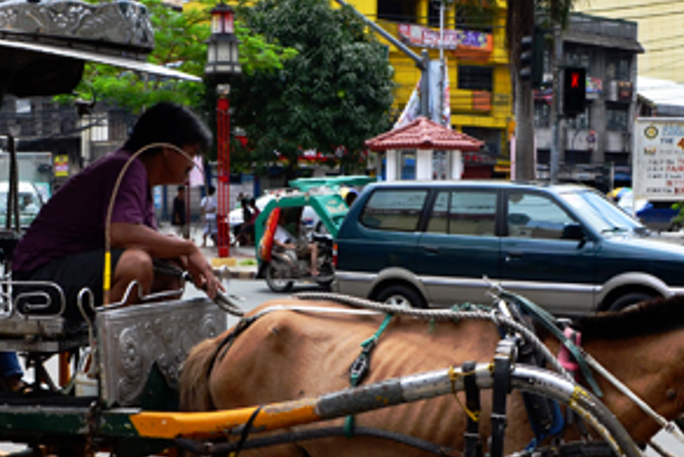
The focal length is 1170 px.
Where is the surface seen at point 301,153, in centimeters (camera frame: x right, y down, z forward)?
(-124, -222, 3507)

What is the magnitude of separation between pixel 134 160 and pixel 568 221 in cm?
1028

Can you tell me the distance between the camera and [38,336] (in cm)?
441

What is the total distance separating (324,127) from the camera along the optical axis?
113ft

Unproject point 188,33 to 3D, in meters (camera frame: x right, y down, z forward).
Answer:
(-3.61, -4.55, 27.58)

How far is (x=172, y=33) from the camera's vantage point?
27638mm

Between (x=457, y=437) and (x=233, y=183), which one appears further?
(x=233, y=183)

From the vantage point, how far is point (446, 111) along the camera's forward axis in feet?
93.6

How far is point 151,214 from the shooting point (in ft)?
15.5

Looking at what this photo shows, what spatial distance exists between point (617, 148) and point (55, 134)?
50331mm

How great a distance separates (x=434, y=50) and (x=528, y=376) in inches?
1654

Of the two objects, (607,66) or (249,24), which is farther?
(607,66)

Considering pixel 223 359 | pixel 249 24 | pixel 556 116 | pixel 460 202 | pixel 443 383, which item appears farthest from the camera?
pixel 249 24

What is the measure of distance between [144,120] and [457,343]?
1618 millimetres

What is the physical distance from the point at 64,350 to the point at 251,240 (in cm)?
2703

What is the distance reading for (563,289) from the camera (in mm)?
14129

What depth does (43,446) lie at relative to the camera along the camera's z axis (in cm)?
454

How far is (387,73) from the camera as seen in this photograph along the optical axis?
35882 millimetres

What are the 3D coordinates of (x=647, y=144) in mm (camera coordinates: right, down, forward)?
(5560, -1514, 22353)

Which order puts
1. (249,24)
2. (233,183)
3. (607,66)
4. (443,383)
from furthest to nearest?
(607,66)
(233,183)
(249,24)
(443,383)

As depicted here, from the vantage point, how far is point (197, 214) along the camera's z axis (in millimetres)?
49484

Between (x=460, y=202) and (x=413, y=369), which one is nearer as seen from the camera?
(x=413, y=369)

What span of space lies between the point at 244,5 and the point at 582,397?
3421 centimetres
